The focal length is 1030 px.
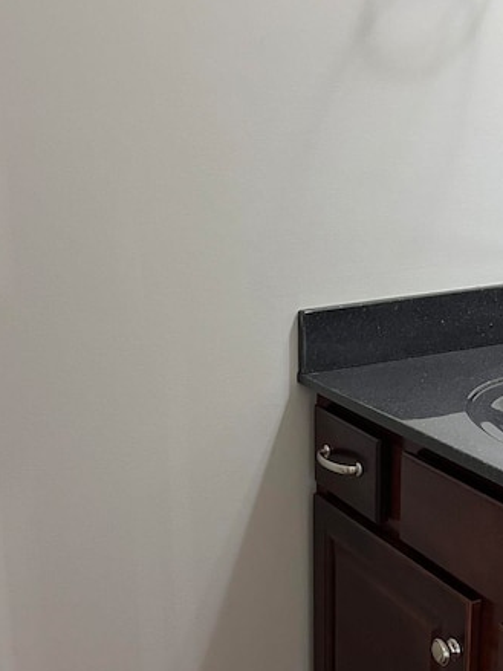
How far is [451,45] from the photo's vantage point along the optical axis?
66.1 inches

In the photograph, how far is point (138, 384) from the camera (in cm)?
156

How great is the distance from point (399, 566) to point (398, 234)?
0.55 m

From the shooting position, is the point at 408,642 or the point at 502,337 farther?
the point at 502,337

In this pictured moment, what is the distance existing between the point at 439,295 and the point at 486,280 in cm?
11

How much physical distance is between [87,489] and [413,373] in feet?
1.79

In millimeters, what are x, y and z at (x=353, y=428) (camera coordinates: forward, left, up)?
(1549, -154, -141)

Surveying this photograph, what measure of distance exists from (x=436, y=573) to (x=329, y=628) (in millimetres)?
382

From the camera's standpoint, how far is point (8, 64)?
4.58 feet

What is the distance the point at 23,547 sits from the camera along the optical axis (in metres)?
1.54

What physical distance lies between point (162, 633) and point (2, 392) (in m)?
0.50

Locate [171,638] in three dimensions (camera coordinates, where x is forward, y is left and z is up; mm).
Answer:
(1676, 132, -504)

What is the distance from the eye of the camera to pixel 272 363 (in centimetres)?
166

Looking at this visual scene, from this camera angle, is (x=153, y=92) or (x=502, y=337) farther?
(x=502, y=337)

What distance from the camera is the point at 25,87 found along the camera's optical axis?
1.41m

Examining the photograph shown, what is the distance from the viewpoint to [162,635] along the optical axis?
5.47 ft

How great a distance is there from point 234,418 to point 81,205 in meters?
0.42

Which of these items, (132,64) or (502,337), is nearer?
(132,64)

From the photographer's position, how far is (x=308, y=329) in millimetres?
1655

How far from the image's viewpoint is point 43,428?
151 cm

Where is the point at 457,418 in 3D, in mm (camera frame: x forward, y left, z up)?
(1408, -282, -114)
